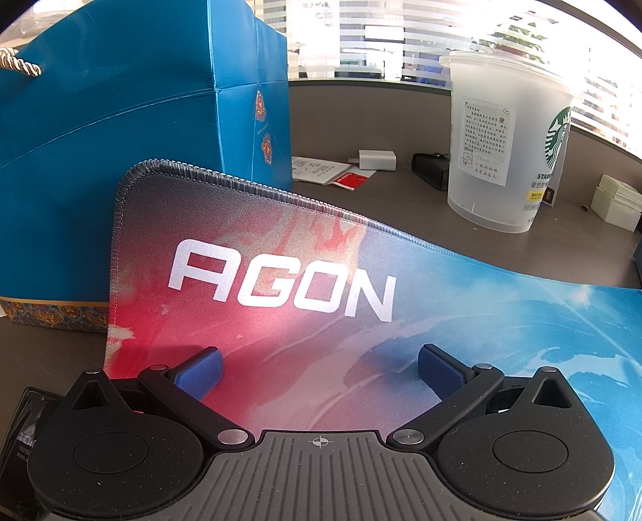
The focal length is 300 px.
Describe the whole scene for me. A dark two-fingered gripper is at a red and blue mat with AGON printed on it in white. Behind the mat are a blue bag with a rope handle and a translucent Starbucks cup with a label. A window with blinds lets in bright light at the back, and a few small items sit on the surface below it.
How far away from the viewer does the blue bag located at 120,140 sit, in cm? 9.2 cm
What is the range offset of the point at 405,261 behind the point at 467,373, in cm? 8.4 cm
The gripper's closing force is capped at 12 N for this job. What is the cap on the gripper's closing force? 12 N
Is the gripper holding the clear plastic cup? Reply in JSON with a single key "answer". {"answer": "no"}
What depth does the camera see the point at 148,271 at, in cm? 11.5 cm
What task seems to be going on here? Handling a printed mat
